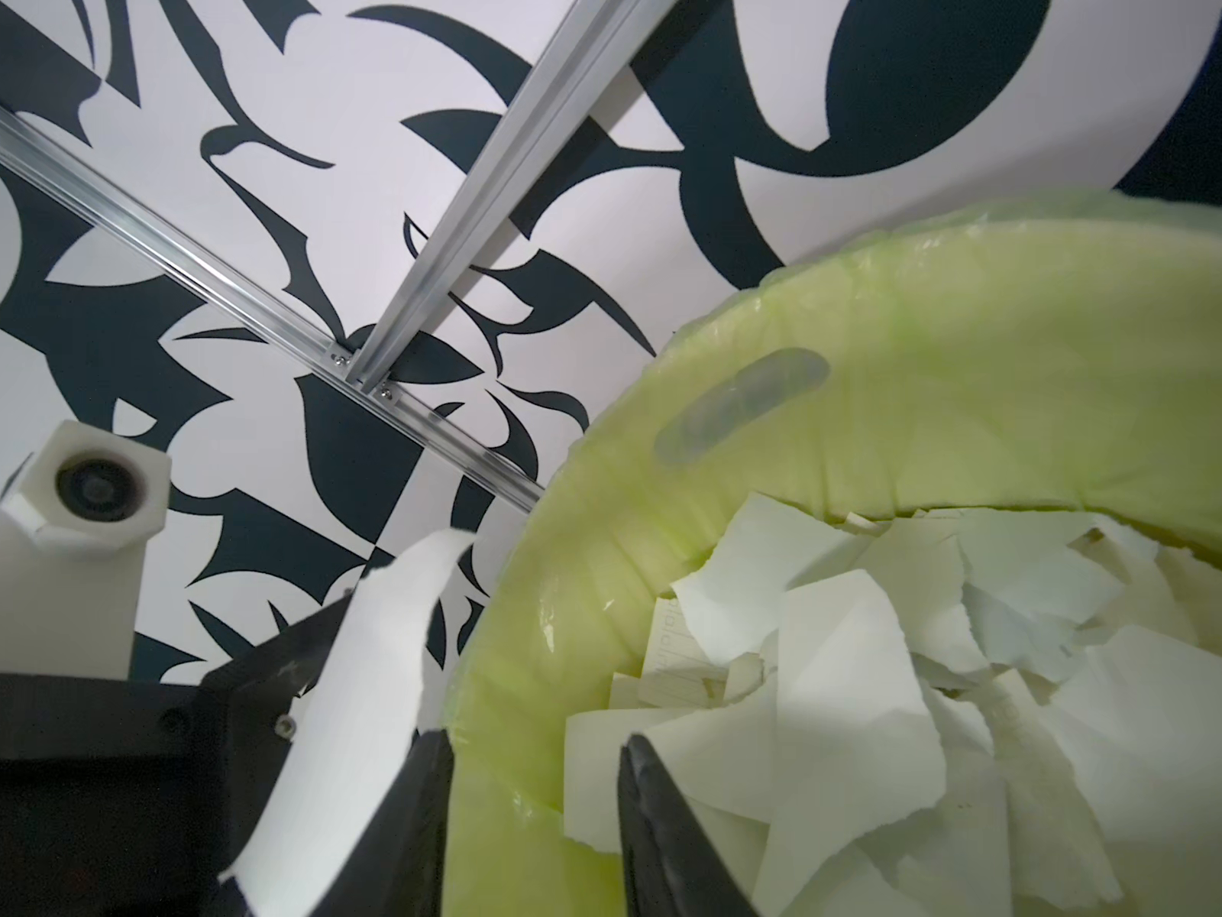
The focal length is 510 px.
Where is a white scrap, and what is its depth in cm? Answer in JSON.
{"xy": [858, 775], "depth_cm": 18.5}
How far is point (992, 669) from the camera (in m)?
0.178
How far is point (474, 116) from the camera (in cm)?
29.1
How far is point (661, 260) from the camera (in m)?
0.329
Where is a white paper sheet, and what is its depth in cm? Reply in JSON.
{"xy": [776, 542], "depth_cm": 25.5}
